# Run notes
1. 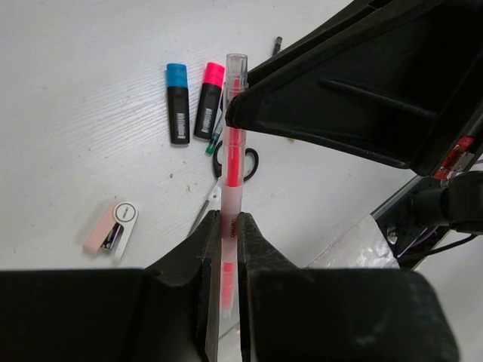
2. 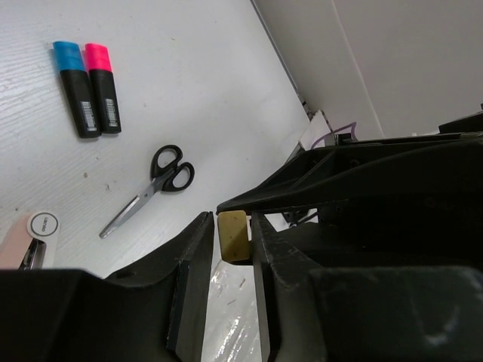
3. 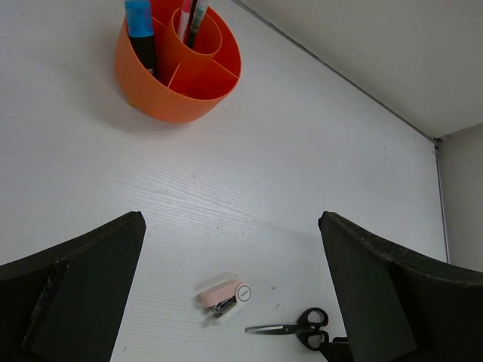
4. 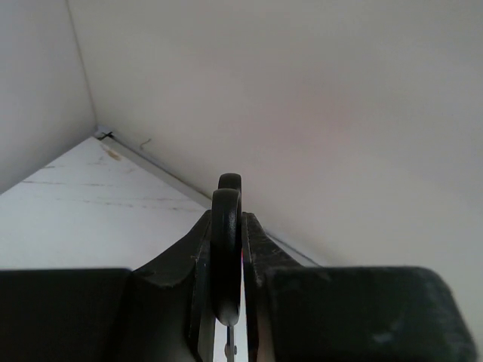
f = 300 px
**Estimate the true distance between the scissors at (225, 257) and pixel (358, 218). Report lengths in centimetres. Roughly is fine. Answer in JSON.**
{"result_cm": 31}

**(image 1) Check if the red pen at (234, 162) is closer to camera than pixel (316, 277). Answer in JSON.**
{"result": false}

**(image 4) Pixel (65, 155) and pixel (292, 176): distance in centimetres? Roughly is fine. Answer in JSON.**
{"result_cm": 37}

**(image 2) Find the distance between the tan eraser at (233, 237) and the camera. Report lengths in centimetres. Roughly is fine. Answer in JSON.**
{"result_cm": 14}

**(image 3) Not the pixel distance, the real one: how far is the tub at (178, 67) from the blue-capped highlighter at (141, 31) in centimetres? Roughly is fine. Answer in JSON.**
{"result_cm": 5}

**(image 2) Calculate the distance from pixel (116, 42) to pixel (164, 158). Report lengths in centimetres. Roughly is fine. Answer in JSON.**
{"result_cm": 16}

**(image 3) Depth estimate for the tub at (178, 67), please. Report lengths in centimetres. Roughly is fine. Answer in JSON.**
{"result_cm": 34}

